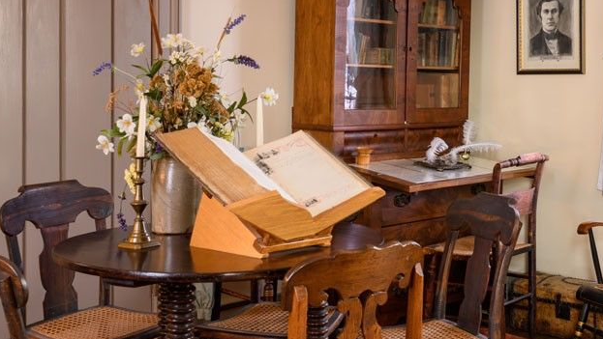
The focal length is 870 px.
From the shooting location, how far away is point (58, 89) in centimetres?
381

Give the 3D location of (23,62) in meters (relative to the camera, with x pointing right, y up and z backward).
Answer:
(-1.11, 0.44, -3.71)

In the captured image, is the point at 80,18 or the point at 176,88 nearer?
the point at 176,88

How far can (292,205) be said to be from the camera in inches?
94.8

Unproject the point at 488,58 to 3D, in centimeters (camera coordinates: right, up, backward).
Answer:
(113, 68, -519)

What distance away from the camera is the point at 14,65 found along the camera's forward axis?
12.1 ft

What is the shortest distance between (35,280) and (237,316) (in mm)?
1202

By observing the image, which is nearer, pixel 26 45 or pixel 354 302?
pixel 354 302

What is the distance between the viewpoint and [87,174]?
3.92 m

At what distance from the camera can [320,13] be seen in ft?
14.6

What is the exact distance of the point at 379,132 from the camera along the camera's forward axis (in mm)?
4660

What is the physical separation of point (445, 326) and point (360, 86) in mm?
1909

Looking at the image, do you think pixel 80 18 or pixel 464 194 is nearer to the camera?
pixel 80 18

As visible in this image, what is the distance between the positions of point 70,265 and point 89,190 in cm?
82

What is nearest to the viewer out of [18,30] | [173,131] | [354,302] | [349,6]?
[354,302]

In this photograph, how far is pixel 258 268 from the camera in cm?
230

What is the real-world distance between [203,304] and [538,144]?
214 centimetres

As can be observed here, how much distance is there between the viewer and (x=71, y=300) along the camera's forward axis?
3136 mm

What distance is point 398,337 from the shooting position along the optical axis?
2848 millimetres

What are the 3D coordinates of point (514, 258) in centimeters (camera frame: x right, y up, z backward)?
(124, -52, -496)

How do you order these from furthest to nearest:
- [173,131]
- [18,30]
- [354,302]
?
1. [18,30]
2. [173,131]
3. [354,302]

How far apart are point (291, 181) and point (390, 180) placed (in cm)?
164

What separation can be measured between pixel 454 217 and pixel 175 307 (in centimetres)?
101
